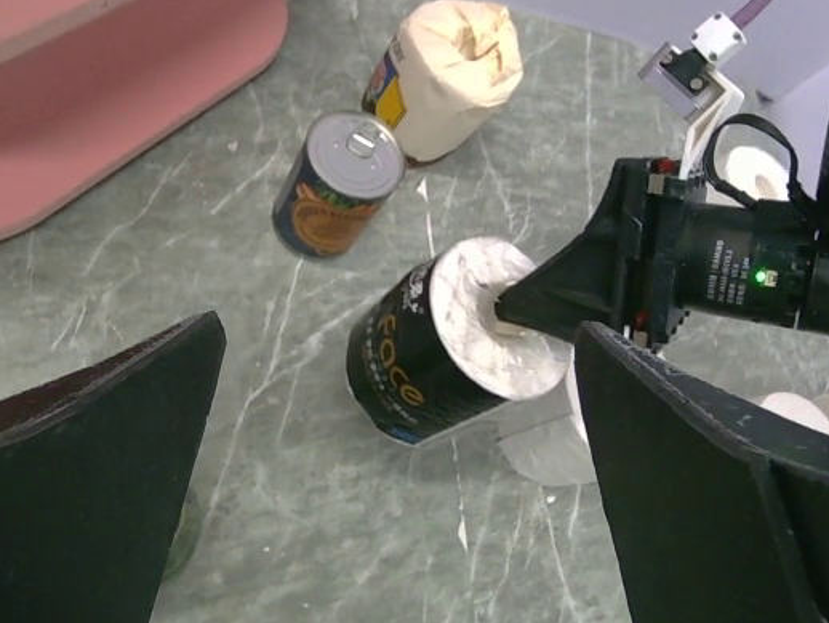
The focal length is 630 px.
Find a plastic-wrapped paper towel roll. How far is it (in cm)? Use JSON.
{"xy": [448, 69], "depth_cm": 51.5}
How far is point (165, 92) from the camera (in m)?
0.49
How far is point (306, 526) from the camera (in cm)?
43.1
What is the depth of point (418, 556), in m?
0.45
